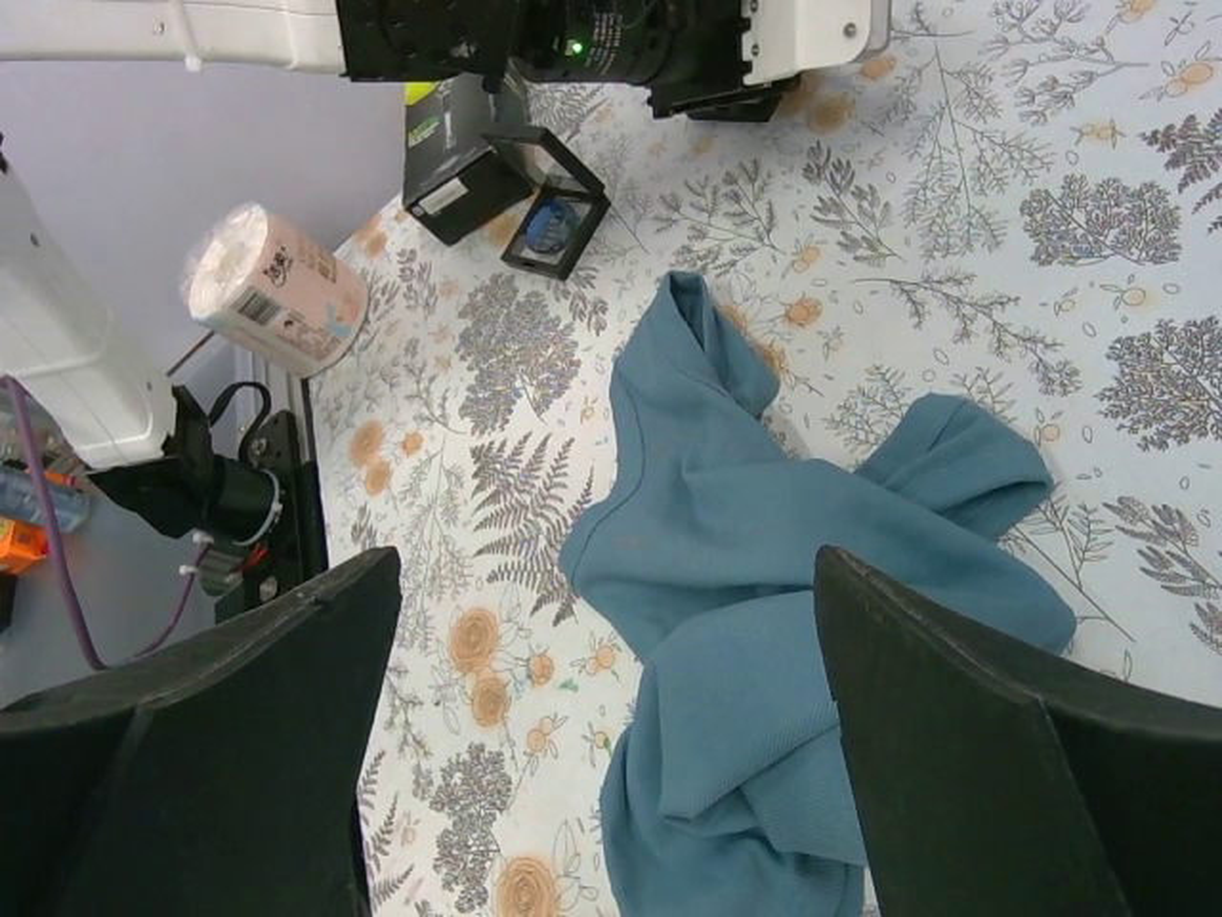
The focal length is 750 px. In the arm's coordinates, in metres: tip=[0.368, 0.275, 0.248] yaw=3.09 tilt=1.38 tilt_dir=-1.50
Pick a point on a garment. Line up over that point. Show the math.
Garment: at (728, 801)
Spot straight below the gripper: (882, 720)
Offset right in the picture: about -0.057 m
Offset up in the picture: about -0.032 m
Picture right, in the arm's axes = (cos(yaw), sin(yaw)) = (cos(3.09), sin(3.09)) = (-0.999, 0.052)
Picture up, in the arm's axes = (-sin(yaw), cos(yaw)) = (-0.052, -0.999)
Move = offset right * picture right + offset up * picture up = -0.057 * (-0.999, 0.052) + (-0.032) * (-0.052, -0.999) = (0.059, 0.029) m
Goal = tip + move = (0.368, 0.275) + (0.059, 0.029) = (0.427, 0.304) m
Distance to move = sqrt(0.059^2 + 0.029^2) = 0.066 m
Lined up before moving (within 0.02 m)? 0.066 >= 0.02, so no
